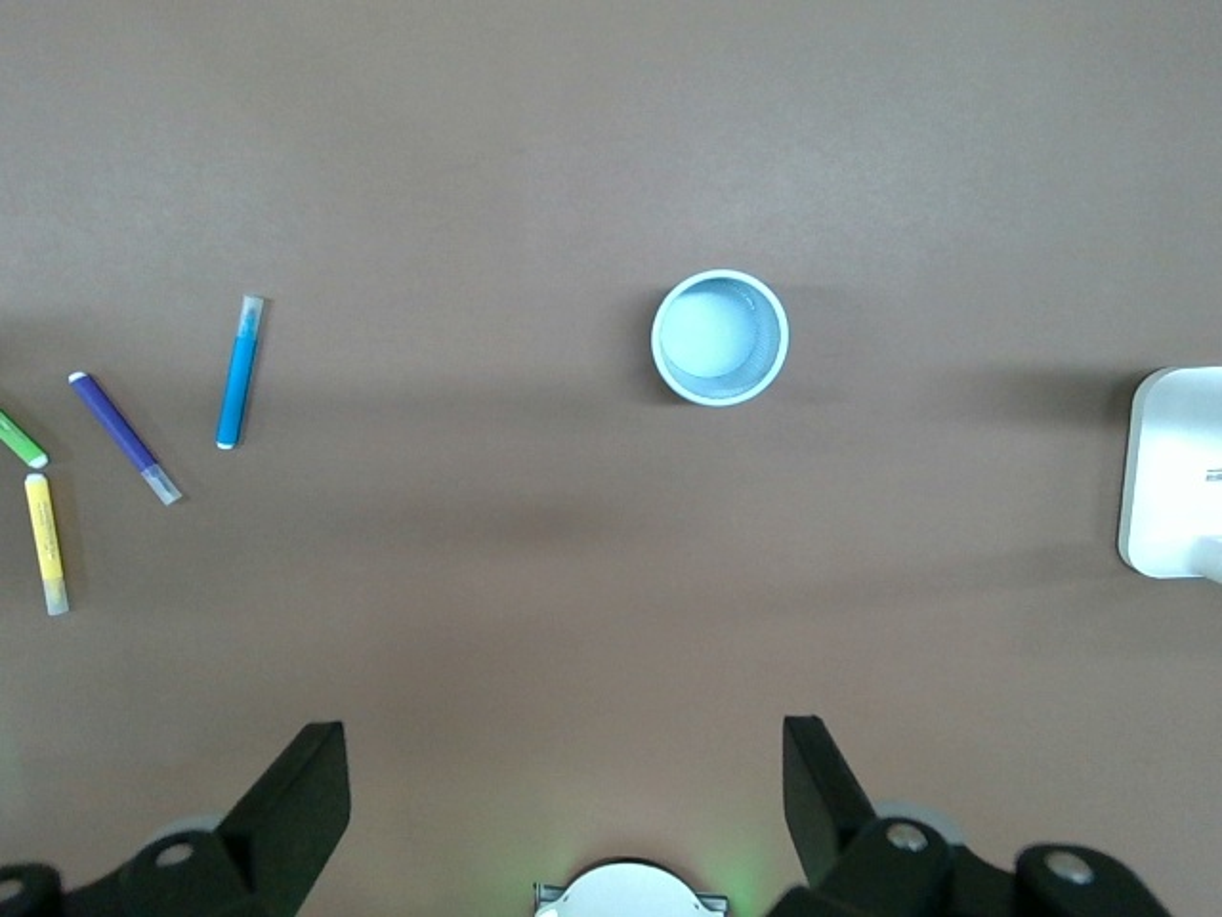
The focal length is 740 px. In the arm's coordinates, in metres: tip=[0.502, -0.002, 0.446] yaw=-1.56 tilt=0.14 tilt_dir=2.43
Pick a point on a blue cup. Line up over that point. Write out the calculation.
Blue cup: at (720, 341)
Where the gripper would land: (649, 411)
Gap right in the picture: about 0.056 m
Gap up in the picture: about 0.056 m
Picture right, in the arm's axes = (cos(yaw), sin(yaw)) = (cos(-1.56), sin(-1.56)) = (0.011, -1.000)
Picture up, in the arm's axes = (-sin(yaw), cos(yaw)) = (1.000, 0.011)
Move = gap right * picture right + gap up * picture up = 0.056 * (0.011, -1.000) + 0.056 * (1.000, 0.011) = (0.057, -0.055) m
Goal = tip + move = (0.502, -0.002) + (0.057, -0.055) = (0.559, -0.057) m
Distance to move = sqrt(0.057^2 + (-0.055)^2) = 0.079 m
Lined up already (within 0.02 m)? 0.079 >= 0.02, so no
